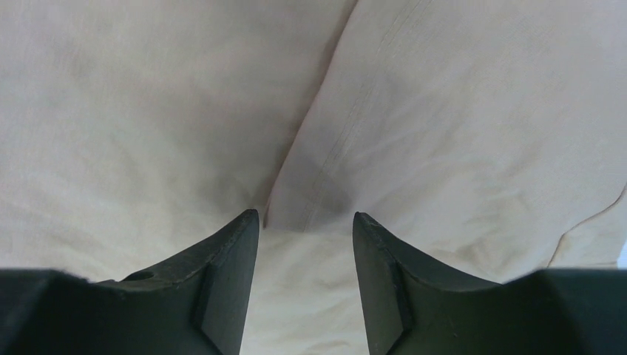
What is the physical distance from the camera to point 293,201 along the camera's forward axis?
148mm

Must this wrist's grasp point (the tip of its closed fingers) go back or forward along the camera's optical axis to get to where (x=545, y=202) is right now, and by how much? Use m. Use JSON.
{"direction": "forward", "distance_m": 0.036}

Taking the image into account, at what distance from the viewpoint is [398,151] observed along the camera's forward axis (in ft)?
0.472

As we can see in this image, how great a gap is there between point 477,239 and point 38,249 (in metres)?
0.224

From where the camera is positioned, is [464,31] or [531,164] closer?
[464,31]

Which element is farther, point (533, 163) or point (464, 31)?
point (533, 163)

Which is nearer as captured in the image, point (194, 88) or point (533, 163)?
point (194, 88)

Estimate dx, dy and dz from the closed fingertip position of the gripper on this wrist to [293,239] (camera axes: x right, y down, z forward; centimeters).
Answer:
(-0.6, 1.4, 1.4)

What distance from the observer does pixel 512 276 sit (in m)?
0.225

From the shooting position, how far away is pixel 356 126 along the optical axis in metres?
0.133

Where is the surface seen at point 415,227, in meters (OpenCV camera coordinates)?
(0.057, 0.028, 0.175)

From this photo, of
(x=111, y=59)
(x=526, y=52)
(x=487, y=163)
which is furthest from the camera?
(x=487, y=163)

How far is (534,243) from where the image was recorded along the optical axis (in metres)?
0.207

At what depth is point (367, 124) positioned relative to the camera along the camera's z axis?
0.133 metres

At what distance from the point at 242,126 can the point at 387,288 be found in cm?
7.7

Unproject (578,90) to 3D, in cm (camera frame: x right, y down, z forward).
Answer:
(12.1, -3.9, 14.4)

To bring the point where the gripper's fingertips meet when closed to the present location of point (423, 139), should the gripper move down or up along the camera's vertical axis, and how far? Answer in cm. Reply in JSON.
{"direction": "up", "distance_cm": 3.5}

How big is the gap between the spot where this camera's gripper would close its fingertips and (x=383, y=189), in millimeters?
40

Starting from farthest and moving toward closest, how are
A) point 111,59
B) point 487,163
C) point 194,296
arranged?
point 487,163, point 111,59, point 194,296

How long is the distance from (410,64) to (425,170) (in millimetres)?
53

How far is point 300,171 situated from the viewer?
140 mm

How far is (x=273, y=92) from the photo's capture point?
117 mm

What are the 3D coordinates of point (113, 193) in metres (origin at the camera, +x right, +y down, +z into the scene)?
(-0.079, 0.007, 0.128)

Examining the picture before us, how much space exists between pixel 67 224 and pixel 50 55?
7.0 cm

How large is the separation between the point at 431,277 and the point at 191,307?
52 millimetres

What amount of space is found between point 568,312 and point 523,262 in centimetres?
22.7

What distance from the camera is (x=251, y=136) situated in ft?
0.412
